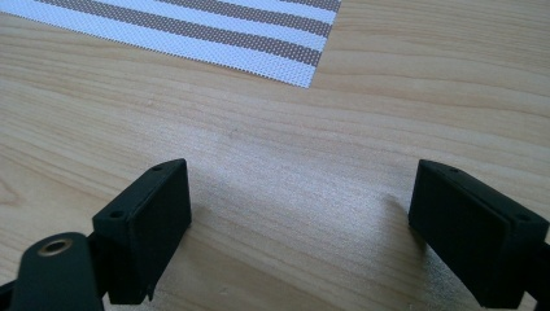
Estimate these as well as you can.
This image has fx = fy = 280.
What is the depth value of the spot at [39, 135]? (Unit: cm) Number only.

12.2

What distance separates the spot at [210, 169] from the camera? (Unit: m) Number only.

0.115

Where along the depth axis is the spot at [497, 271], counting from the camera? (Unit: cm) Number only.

6.2

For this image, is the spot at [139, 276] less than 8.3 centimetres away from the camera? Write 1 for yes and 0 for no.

1

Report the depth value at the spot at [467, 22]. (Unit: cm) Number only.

15.6

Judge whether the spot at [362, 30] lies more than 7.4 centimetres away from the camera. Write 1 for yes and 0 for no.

1

